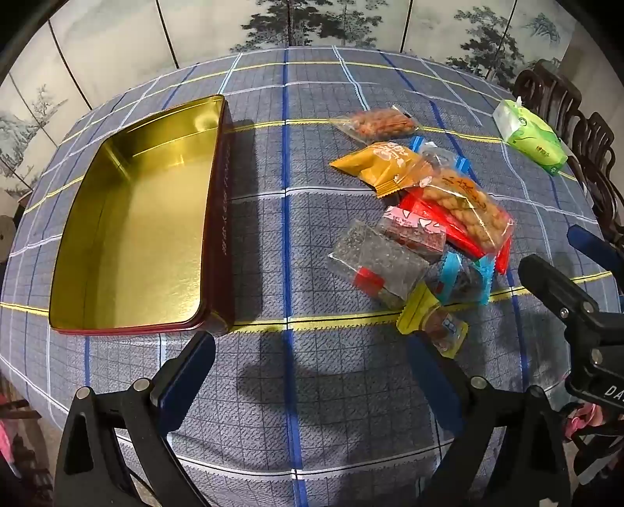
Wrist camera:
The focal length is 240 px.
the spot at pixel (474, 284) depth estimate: 5.6 in
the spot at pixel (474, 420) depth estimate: 1.8 in
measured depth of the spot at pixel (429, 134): 9.5 in
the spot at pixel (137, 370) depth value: 5.7 in
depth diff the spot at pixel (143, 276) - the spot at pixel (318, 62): -5.8 in
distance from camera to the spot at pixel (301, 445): 4.9 in
